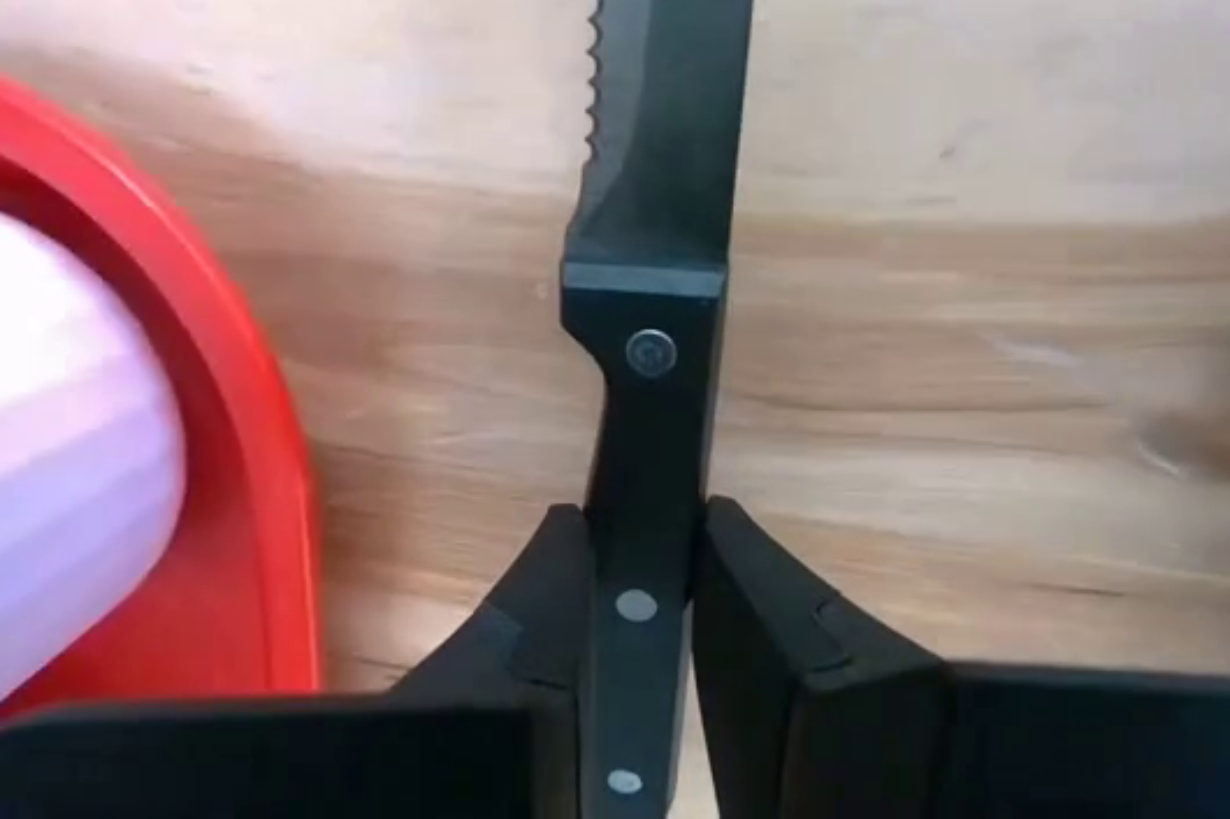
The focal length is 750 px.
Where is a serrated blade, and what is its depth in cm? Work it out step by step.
Position in the image: (669, 52)
Edge pixels: (591, 115), (739, 130)
Span in pixels = √((739 − 591)² + (130 − 115)²) = 149 px
Physical span ≈ 1.7 cm
Depth = focal length × physical span ÷ span in pixels = 750 × 1.7 ÷ 149 = 8.6 cm
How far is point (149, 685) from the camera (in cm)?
17.0
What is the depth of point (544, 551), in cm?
8.7
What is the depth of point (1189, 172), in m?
0.100
